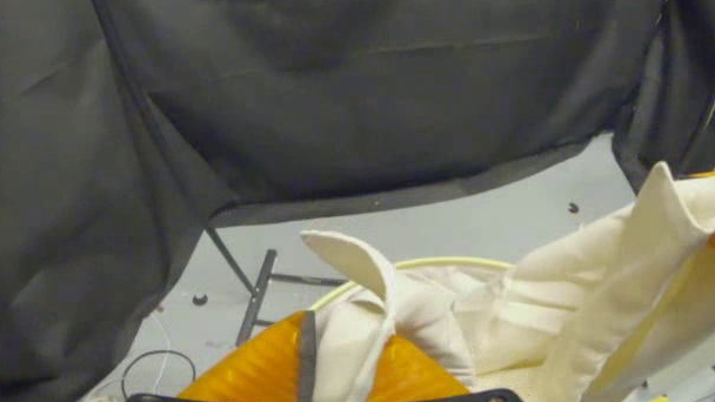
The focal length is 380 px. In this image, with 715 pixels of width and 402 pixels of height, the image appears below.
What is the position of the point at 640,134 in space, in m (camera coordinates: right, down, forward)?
(0.903, -0.174, 0.926)

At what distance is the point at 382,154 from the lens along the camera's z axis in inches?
40.89

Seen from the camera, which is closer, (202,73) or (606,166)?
(202,73)

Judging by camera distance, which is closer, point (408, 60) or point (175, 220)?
point (408, 60)

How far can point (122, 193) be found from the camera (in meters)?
0.83

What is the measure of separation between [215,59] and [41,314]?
0.86 meters

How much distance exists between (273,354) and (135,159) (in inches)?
36.65

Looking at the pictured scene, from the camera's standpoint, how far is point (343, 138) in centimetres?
98.5

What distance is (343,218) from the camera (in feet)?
3.64

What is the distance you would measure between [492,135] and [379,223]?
0.43 meters

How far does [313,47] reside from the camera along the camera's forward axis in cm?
77.3

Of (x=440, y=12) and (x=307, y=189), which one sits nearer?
(x=440, y=12)

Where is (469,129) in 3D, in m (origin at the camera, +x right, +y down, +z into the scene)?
(0.316, -0.213, 0.996)

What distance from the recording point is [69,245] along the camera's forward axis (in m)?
0.71

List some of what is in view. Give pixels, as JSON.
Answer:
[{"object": "hamper", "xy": [433, 263]}, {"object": "cream garment", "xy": [603, 287]}]

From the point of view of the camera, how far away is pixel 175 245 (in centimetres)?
107.0

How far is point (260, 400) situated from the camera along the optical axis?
90 mm

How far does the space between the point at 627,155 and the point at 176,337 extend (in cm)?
152.2
